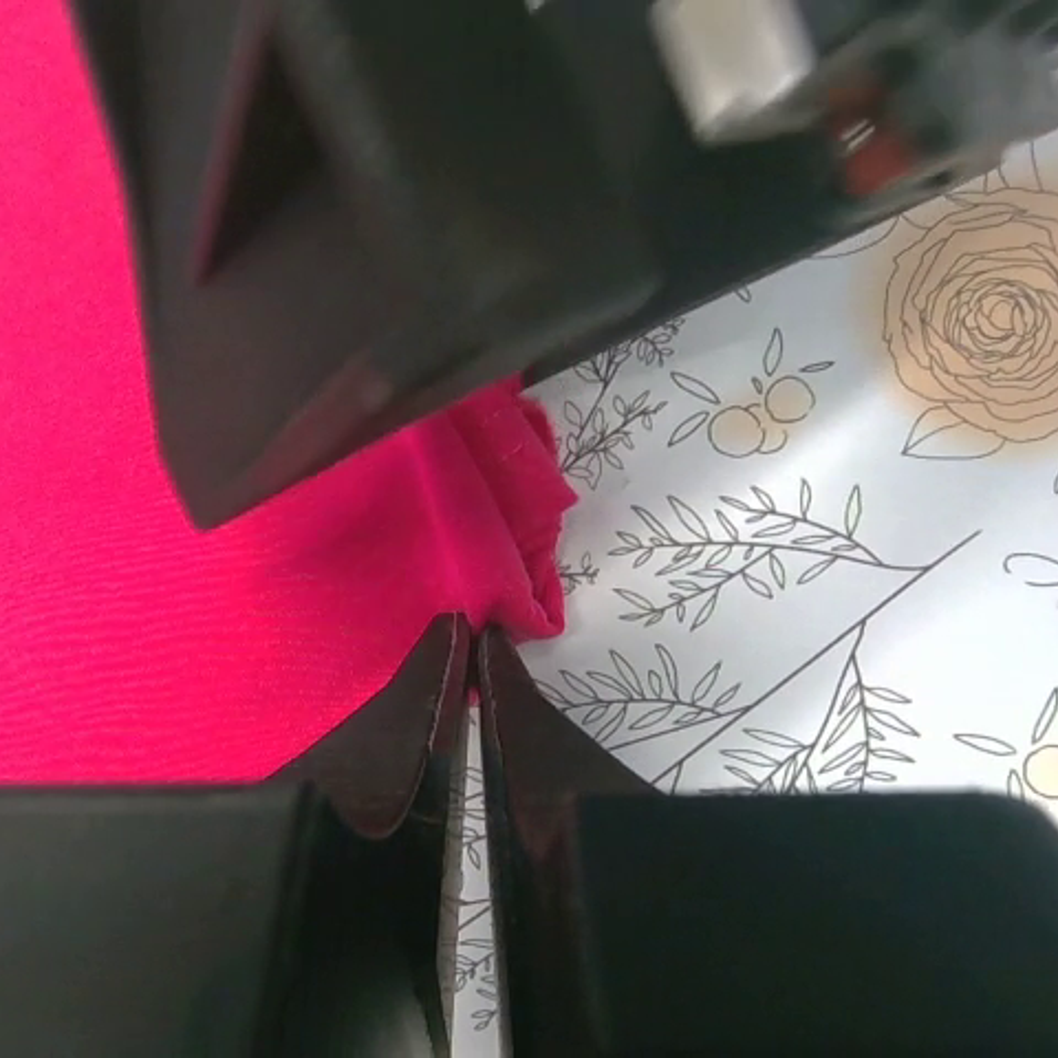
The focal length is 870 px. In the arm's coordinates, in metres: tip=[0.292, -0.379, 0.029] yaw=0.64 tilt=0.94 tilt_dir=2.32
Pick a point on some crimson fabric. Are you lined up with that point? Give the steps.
Crimson fabric: pixel (12, 611)
Where the gripper would land if lowered vertically: (468, 641)
Error right in the image: about -0.082 m
Error up in the image: about 0.005 m
Image right, in the arm's axes = (cos(yaw), sin(yaw)) = (cos(0.64), sin(0.64)) = (0.802, 0.597)
Image up, in the arm's axes = (-sin(yaw), cos(yaw)) = (-0.597, 0.802)
Move = error right * image right + error up * image up = -0.082 * (0.802, 0.597) + 0.005 * (-0.597, 0.802) = (-0.069, -0.045) m
Target = tip + move = (0.292, -0.379) + (-0.069, -0.045) = (0.223, -0.424) m
Length of the move = sqrt((-0.069)^2 + (-0.045)^2) = 0.082 m
Lined up (within 0.02 m)? 0.082 >= 0.02, so no
